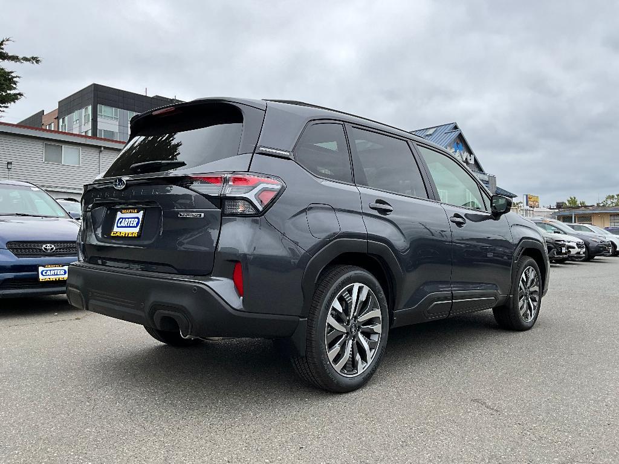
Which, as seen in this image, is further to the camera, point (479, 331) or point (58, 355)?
point (479, 331)

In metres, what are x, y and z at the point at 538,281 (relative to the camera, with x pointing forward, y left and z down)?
(5.46, -2.42, 0.52)

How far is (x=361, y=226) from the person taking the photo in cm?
331

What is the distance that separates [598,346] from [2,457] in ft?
15.2

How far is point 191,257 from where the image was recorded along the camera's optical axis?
2826 millimetres

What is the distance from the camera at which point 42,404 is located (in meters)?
3.00

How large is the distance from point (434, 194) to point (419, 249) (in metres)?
0.66

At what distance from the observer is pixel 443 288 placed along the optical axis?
4.02m

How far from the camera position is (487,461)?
2.37 m

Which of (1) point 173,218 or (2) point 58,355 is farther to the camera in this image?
(2) point 58,355

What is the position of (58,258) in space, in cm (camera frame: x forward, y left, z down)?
(578, 280, 29)

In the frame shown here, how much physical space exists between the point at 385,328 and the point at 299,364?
0.70 meters

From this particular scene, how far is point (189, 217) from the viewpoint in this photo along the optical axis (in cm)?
285

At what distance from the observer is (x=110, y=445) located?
247cm

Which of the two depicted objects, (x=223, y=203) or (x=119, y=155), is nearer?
(x=223, y=203)

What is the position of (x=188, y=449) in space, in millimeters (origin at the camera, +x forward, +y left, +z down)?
(2432, 566, 1023)

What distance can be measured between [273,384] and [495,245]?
2.50 meters

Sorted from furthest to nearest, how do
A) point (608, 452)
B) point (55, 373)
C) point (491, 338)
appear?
point (491, 338)
point (55, 373)
point (608, 452)

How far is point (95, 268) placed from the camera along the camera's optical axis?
3.32 m

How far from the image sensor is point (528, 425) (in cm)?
278

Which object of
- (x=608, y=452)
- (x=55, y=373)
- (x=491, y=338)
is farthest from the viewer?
(x=491, y=338)

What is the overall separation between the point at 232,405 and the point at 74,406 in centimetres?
90

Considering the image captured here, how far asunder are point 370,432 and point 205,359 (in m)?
1.70
